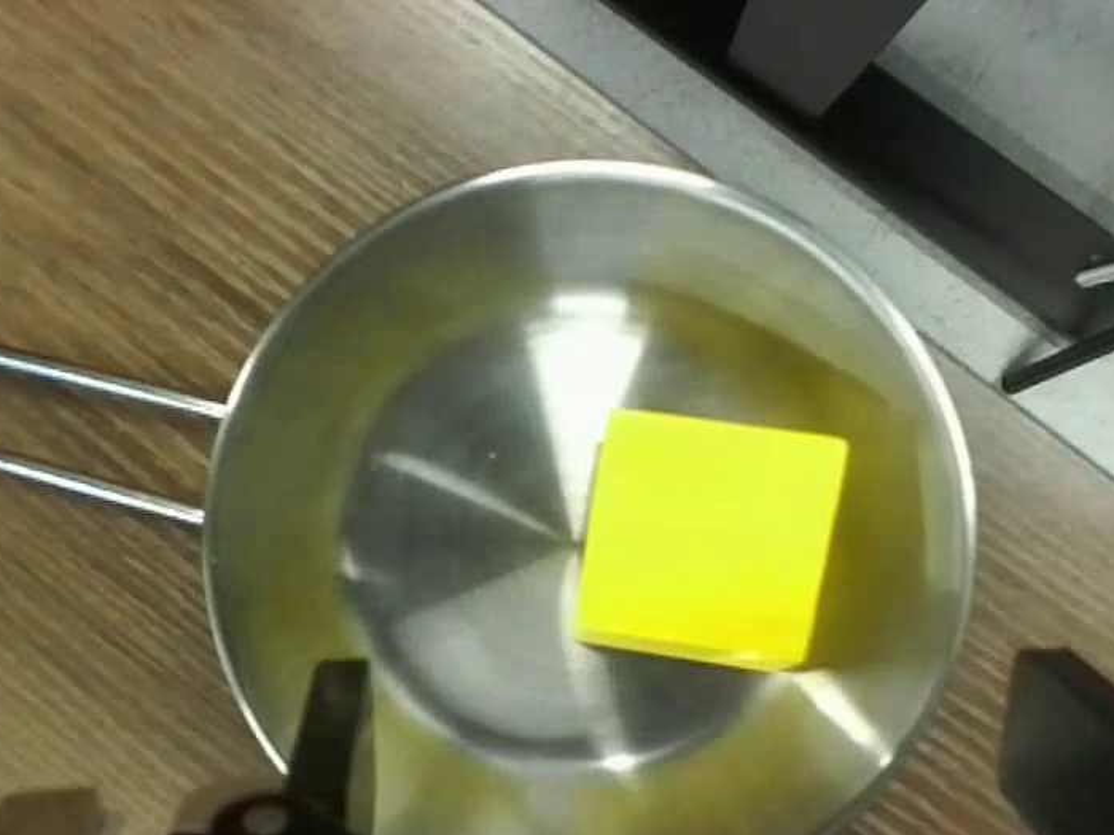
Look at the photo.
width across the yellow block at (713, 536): 0.042m.
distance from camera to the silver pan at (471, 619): 0.235m.
